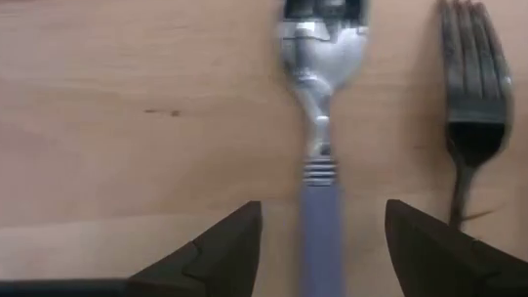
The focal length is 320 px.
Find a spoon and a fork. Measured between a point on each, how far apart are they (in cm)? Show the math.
Spoon: pixel (317, 166), depth: about 11.1 cm
Fork: pixel (471, 108), depth: about 10.5 cm
Offset in the image plane: about 5.4 cm
Depth offset = 11.1 - 10.5 = 0.6 cm
Distance = sqrt(offset in the image plane^2 + depth offset^2) = sqrt(5.4^2 + 0.6^2) = 5.4 cm
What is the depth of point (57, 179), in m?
0.10
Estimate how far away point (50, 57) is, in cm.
10.1
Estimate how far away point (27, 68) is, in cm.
10.0
